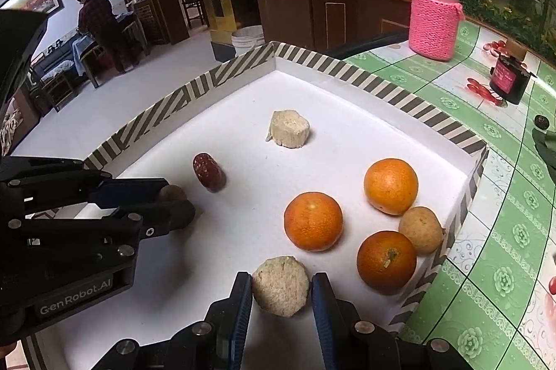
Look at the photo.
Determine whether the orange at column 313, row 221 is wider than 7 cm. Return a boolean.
false
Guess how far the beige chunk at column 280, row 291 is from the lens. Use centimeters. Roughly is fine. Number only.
11
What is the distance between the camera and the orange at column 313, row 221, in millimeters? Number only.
127
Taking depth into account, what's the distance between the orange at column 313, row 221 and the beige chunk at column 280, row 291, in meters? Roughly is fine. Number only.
0.04
